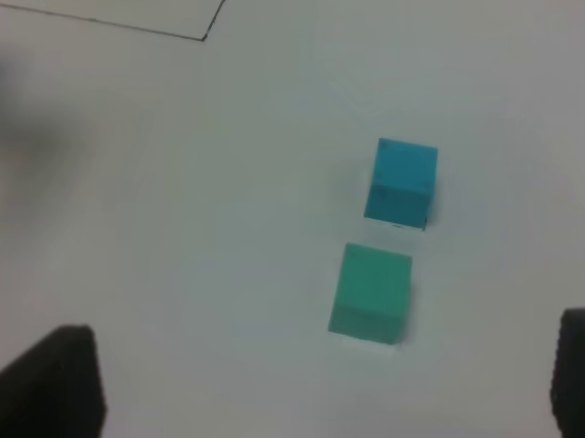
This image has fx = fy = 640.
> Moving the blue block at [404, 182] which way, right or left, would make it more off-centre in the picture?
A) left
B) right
B)
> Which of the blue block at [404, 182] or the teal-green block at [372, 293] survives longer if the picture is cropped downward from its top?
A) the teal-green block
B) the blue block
A)
